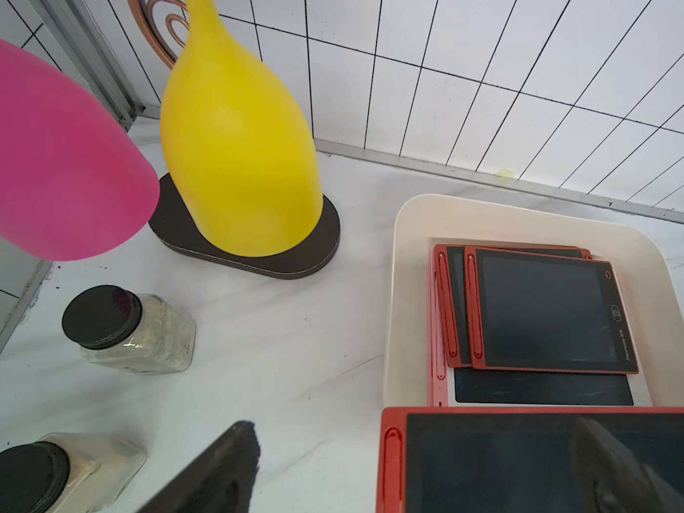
Say which is more distant from the camera: the spot at (146, 353) or the spot at (253, 370).
=> The more distant is the spot at (253, 370).
Depth check: which is nearer the camera, the spot at (680, 87) or the spot at (24, 209)?
=> The spot at (24, 209) is closest.
How far from the camera would you say the spot at (394, 116) is?
=> Its depth is about 453 millimetres.
Estimate the distance between the camera and the spot at (619, 340).
=> It's about 371 millimetres away.
Please report the distance between the lens and the spot at (287, 412).
=> The spot at (287, 412) sits about 356 millimetres away.
